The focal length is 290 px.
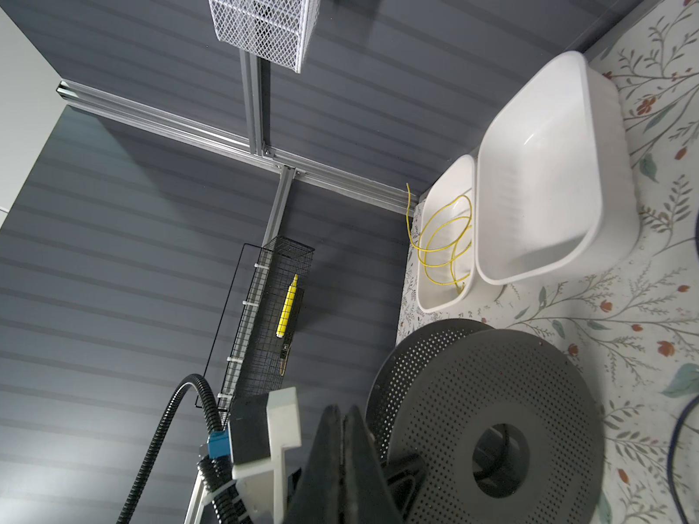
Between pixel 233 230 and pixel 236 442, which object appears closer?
pixel 236 442

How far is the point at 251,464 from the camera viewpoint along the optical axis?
0.616ft

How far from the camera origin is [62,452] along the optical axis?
589 mm

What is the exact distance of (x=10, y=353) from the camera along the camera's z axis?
0.594 m

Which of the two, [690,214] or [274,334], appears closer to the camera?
[690,214]

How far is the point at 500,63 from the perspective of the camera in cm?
45.1

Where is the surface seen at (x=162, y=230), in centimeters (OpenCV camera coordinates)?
(-45.9, -7.3, 71.1)

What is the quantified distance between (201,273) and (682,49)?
0.833 meters

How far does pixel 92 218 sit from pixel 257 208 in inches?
14.75

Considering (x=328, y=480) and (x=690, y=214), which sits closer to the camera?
(x=328, y=480)

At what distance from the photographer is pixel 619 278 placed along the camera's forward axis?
287 millimetres

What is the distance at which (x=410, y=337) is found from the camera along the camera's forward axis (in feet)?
0.942

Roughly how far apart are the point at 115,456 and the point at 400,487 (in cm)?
69.3

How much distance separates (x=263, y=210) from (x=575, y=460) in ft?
2.410

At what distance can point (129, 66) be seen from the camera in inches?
23.97

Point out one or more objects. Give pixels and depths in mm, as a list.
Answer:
- spool [498,431]: 263 mm

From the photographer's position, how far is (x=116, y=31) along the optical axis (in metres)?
0.528

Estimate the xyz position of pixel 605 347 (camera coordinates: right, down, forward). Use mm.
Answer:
(244, 76, 286)
